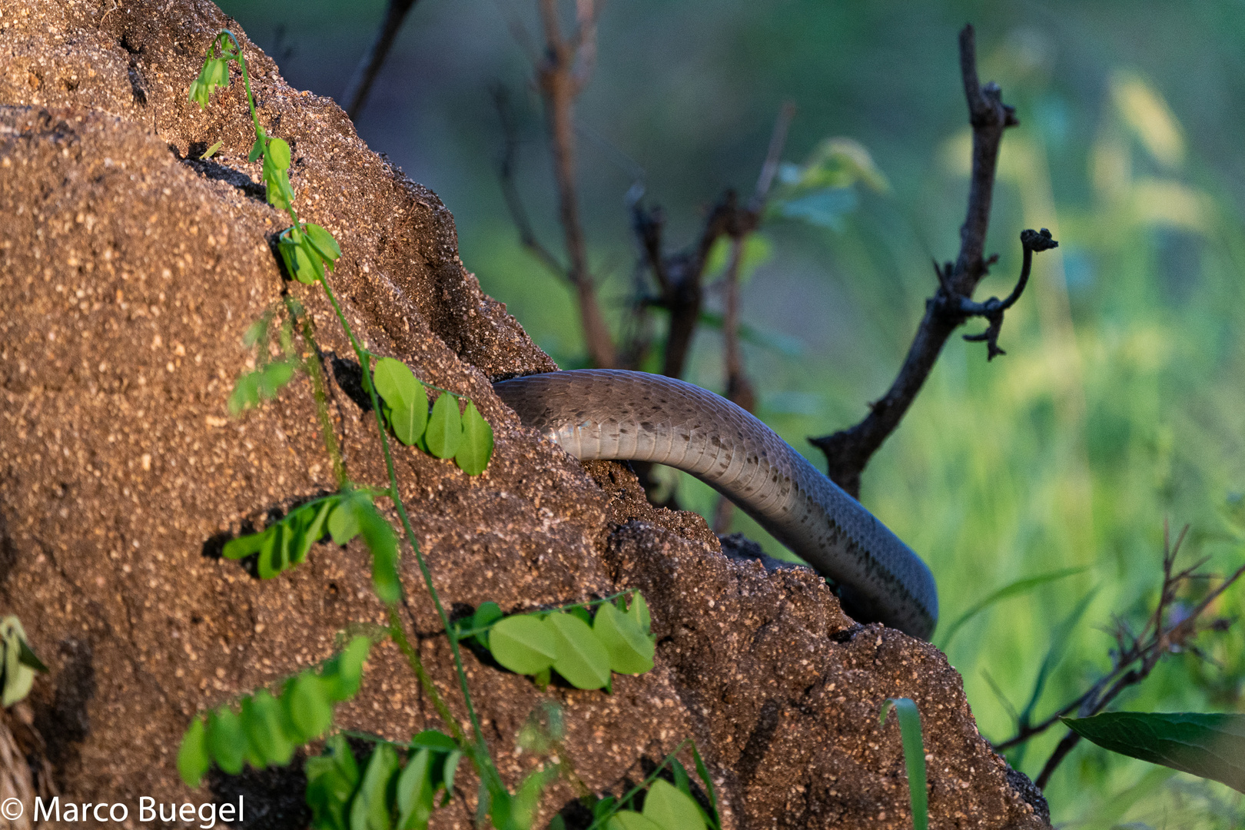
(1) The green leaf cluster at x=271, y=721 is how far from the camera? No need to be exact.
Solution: 70 centimeters
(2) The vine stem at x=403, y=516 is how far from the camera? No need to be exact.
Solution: 80 centimeters
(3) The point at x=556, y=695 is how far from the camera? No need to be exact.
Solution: 85 centimeters
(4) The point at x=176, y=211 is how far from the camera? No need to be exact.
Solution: 82 centimeters
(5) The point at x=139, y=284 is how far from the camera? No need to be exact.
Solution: 82 centimeters
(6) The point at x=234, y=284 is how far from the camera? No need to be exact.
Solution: 84 centimeters
